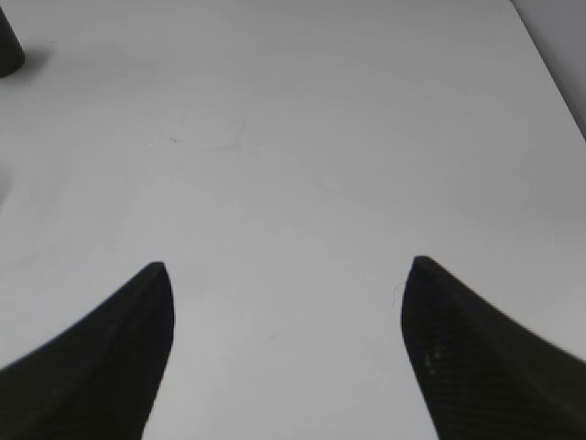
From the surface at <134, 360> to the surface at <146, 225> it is 0.305 m.
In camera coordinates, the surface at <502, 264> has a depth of 0.354 m.
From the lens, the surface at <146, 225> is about 0.382 m away.
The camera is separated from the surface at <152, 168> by 0.424 m.
